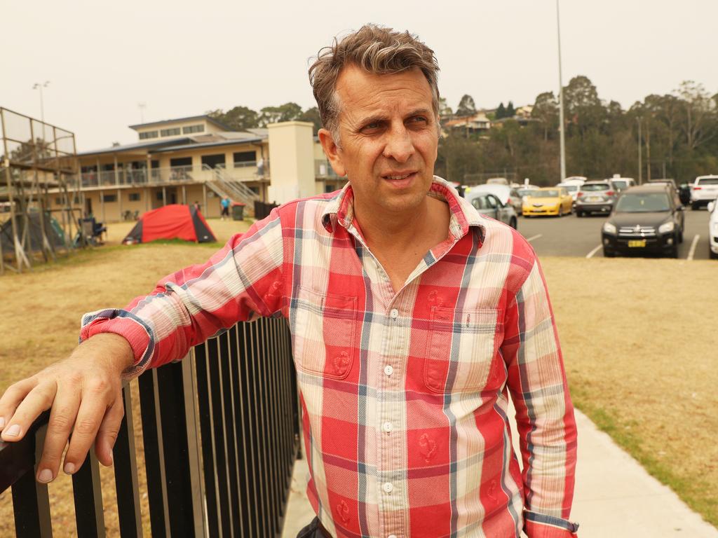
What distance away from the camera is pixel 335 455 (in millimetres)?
1636

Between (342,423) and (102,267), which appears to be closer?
(342,423)

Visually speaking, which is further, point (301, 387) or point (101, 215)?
point (101, 215)

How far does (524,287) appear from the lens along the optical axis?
1604 mm

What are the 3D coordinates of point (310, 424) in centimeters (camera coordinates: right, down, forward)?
(-13, 42, 172)

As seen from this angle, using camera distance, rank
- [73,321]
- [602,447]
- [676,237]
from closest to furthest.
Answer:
1. [602,447]
2. [73,321]
3. [676,237]

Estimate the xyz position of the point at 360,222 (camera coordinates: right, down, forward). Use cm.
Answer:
(0, -13, 173)

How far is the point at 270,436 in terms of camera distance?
3053mm

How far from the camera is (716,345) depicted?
7039mm

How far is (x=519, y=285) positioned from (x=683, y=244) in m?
17.8

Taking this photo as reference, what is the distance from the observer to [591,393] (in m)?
5.60

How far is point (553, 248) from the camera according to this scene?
699 inches

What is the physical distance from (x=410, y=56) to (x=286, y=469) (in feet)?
9.05

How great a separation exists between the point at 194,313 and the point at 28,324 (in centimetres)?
912

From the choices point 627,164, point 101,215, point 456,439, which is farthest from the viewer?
point 627,164

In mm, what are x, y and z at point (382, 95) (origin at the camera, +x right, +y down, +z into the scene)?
(59, -437, 1618)

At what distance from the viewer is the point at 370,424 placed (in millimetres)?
1578

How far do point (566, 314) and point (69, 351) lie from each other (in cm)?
659

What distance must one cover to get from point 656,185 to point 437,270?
1723 centimetres

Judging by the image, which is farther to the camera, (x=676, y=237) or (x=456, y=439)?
(x=676, y=237)

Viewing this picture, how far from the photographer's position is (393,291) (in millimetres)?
1630

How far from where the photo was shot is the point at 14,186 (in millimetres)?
17703

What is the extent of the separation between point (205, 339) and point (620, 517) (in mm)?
2617
